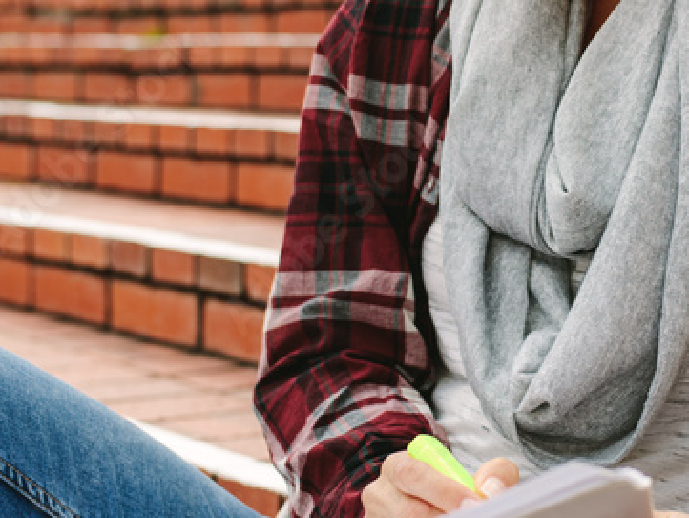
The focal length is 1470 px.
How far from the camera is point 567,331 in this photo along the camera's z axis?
4.02 ft

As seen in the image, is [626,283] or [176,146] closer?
[626,283]

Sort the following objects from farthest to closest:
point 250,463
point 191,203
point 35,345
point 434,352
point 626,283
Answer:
point 191,203
point 35,345
point 250,463
point 434,352
point 626,283

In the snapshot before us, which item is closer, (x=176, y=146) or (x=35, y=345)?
(x=35, y=345)

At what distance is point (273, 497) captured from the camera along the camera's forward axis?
2.04m

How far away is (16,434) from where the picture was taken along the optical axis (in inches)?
49.9

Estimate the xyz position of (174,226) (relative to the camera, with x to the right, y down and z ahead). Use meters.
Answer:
(-0.38, -0.07, 3.38)

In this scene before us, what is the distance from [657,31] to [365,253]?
35 centimetres

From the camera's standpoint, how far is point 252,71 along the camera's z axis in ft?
13.5

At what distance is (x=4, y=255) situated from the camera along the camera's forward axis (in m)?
3.61

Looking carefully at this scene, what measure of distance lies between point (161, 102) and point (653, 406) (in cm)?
339

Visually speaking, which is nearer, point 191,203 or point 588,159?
point 588,159

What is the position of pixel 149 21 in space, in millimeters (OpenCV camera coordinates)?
(-652, -803, 5061)

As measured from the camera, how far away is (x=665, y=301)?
46.9 inches

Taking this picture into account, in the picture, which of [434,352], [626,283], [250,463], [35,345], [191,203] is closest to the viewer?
[626,283]

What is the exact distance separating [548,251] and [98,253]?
2.09 meters

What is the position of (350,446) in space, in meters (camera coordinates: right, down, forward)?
(0.01, 0.16, 1.29)

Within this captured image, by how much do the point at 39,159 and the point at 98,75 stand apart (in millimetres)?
452

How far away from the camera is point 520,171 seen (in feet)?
4.29

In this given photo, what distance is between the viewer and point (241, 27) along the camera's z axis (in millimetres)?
4608

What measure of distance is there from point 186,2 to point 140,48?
401 mm

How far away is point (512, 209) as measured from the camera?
1305 millimetres

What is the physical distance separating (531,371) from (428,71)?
13.3 inches
